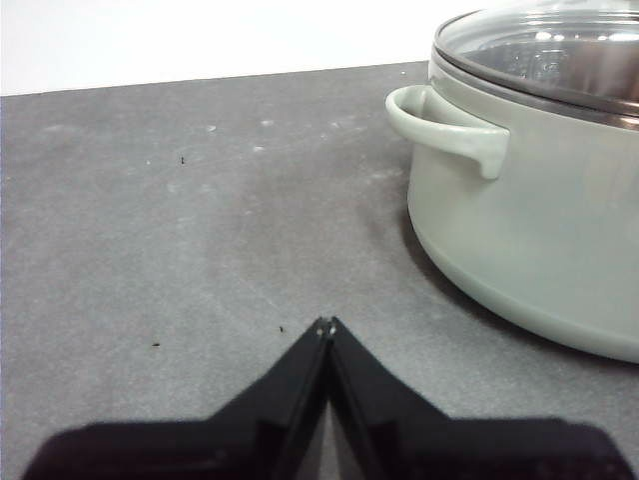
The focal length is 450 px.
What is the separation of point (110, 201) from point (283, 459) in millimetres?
381

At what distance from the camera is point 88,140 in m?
0.510

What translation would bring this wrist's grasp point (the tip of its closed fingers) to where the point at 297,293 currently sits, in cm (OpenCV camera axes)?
(-2.0, 0.8, 16.6)

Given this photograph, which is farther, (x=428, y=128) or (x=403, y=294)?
(x=403, y=294)

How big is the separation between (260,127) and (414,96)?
31.1 cm

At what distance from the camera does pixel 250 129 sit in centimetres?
52.5

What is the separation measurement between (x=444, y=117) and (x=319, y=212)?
0.165 metres

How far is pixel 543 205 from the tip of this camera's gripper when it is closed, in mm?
127

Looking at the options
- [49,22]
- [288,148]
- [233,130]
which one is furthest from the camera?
[49,22]

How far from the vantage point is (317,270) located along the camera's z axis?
31.7cm

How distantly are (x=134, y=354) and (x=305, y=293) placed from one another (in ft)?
0.351

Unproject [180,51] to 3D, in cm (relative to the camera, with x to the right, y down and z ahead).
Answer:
(-21.5, -27.7, 66.7)

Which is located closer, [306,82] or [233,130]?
[233,130]

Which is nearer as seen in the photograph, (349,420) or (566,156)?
(349,420)

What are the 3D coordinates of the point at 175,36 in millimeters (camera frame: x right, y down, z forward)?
(-218, -293, 654)

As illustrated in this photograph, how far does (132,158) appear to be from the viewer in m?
0.469

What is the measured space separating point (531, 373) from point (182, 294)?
0.705 feet

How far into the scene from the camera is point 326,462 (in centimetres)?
20.8

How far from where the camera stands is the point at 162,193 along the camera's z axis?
40.8 centimetres

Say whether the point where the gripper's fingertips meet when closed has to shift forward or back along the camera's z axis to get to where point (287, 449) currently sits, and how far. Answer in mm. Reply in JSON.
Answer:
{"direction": "back", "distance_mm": 60}

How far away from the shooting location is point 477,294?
0.255 metres

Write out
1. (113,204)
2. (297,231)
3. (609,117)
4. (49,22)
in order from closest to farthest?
1. (609,117)
2. (297,231)
3. (113,204)
4. (49,22)

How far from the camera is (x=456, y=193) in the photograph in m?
0.240

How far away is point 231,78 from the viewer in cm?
68.3

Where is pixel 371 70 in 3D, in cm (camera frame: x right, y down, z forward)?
(6.9, -26.0, 69.6)

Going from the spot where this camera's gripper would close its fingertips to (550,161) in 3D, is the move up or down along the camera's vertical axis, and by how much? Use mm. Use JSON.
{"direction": "up", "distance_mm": 60}

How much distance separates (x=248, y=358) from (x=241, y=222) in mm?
141
